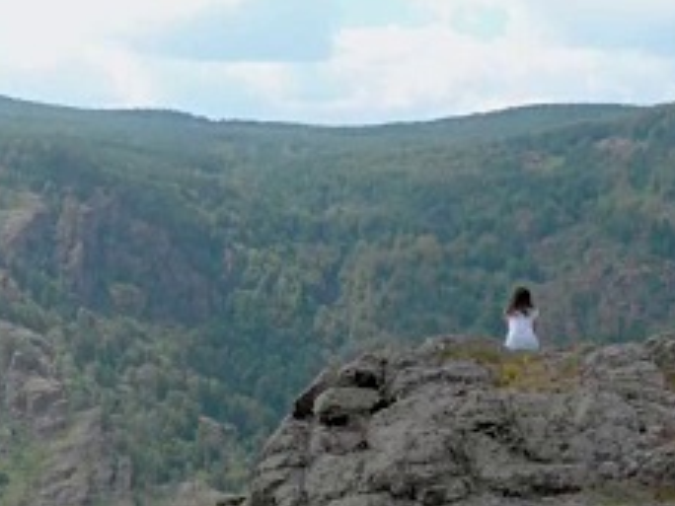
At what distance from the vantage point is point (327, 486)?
17.2m

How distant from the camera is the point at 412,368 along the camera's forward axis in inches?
826

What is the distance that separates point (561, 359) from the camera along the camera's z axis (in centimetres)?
2207

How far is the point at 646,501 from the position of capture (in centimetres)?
1589

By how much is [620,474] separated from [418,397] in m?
3.74

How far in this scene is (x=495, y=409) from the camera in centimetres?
1810

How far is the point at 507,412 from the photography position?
18.1m

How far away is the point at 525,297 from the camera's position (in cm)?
2428

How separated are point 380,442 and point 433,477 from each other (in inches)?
68.7

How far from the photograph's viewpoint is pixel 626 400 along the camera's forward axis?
18.6 meters

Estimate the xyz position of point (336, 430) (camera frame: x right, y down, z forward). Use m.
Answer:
(-0.02, 2.73, 19.40)

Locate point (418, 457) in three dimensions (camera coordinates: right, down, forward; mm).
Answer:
(1089, 2744, 16962)

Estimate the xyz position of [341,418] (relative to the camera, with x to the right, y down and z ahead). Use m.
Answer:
(0.07, 2.60, 19.79)

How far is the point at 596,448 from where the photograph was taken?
56.8 ft

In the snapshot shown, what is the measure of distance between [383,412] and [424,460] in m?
2.63
